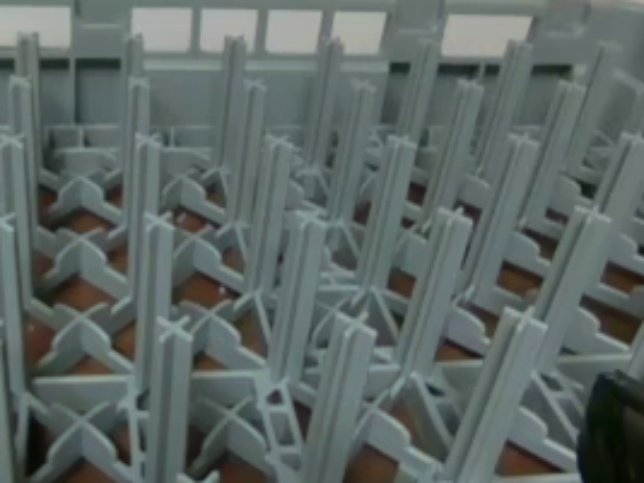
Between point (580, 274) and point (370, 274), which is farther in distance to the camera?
point (370, 274)

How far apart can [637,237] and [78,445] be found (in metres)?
0.319

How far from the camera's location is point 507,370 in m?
0.266

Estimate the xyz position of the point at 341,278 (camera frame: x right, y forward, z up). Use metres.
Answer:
(0.007, 0.381, -0.017)

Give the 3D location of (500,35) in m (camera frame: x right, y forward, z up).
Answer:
(0.121, 0.558, 0.143)

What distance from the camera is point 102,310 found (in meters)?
0.328

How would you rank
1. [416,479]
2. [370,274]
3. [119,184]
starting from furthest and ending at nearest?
[119,184] → [370,274] → [416,479]

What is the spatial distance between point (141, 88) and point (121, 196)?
6.2 centimetres

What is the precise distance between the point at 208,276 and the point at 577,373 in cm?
16.4

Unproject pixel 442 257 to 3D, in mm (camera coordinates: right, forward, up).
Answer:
(44, 309, -5)

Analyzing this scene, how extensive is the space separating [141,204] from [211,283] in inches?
1.97

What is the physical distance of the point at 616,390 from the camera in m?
0.095

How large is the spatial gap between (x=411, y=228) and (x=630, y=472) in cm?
32.1

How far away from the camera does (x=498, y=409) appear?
0.897 ft

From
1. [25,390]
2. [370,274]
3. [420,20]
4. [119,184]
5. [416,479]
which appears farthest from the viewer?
[420,20]

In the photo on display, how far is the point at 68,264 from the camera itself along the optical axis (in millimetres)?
348

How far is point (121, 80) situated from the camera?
42.3cm

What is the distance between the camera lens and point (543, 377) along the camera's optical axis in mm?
353

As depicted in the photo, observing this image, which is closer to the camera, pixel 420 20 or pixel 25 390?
pixel 25 390

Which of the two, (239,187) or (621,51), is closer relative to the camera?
(239,187)

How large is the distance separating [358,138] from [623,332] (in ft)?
0.499

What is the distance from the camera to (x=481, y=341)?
0.364 meters

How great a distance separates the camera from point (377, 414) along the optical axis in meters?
0.312
